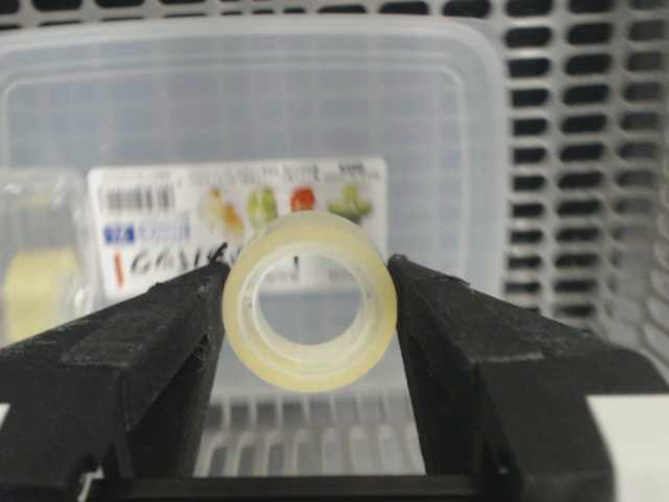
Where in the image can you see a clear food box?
(251, 106)

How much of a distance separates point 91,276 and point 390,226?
117 mm

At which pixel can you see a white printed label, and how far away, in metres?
(241, 204), 0.257 metres

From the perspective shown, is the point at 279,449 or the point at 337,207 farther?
the point at 279,449

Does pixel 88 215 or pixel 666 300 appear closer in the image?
pixel 88 215

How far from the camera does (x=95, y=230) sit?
25.8 cm

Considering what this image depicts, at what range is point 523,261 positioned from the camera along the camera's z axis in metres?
0.349

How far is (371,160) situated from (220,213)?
62 millimetres

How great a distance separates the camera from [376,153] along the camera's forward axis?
252 mm

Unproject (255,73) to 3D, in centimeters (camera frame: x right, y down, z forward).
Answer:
(-2.4, -6.3, 24.4)

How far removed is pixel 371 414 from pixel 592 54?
207 millimetres

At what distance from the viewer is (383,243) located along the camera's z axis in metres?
0.262

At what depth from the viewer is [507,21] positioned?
308 mm

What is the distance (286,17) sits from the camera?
23.9 cm

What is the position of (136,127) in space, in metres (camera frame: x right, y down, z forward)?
(-0.069, -0.045, 0.249)

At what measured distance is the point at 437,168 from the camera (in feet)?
0.833

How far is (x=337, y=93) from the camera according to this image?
246mm

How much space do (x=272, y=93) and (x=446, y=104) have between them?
2.55 inches

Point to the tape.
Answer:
(308,302)
